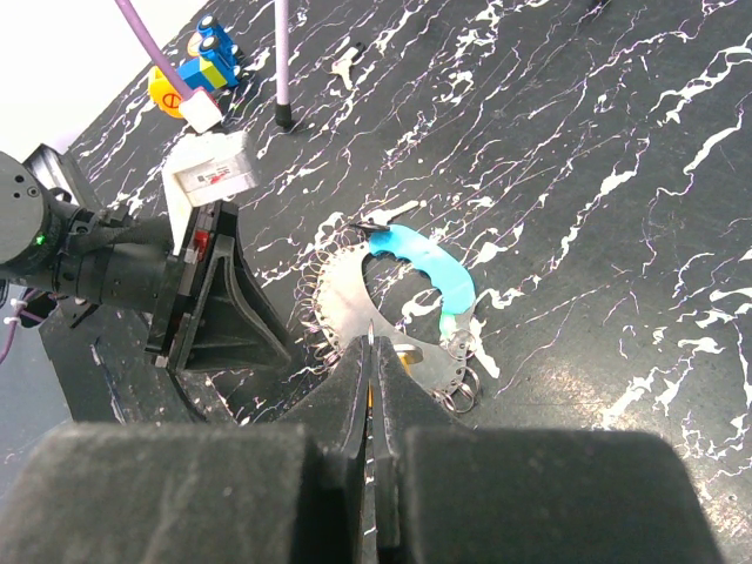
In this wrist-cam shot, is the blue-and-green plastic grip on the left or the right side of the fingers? right
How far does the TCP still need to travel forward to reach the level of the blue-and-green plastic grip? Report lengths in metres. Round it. 0.21 m
